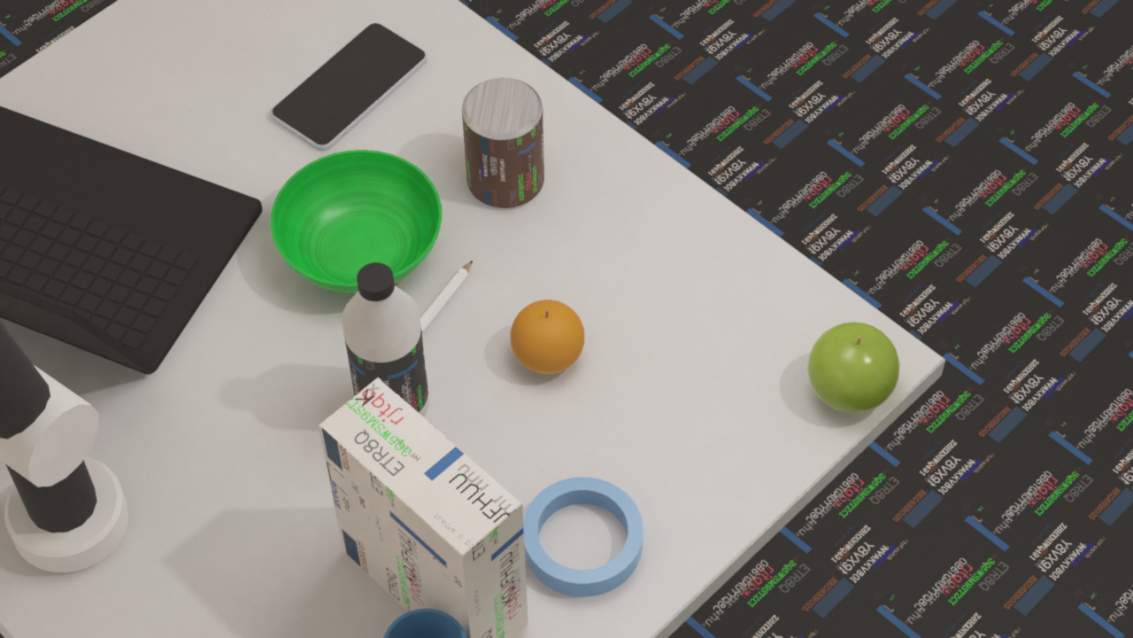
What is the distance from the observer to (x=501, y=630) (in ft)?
5.368

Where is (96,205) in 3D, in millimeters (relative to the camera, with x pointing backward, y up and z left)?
(-1913, 107, 443)

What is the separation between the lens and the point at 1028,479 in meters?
2.678

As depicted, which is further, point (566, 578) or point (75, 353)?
point (75, 353)

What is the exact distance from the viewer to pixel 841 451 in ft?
5.801

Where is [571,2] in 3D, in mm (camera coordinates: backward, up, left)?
(-3174, 495, -8)

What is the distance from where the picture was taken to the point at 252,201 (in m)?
1.914

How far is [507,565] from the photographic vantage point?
1.562m

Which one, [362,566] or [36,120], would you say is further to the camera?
[36,120]

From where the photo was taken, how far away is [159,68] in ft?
6.648

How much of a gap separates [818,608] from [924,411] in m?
0.336

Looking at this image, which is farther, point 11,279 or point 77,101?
point 77,101

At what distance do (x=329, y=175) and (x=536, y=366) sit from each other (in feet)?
0.950

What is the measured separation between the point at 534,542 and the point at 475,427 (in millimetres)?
140

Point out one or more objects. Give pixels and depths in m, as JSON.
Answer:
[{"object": "bottle", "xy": [385, 338], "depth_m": 1.669}, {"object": "phone", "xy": [349, 86], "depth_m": 2.001}]

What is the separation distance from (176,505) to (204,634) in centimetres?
12.7

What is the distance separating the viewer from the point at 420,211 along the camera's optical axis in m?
1.892

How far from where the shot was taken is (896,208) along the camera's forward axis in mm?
2937
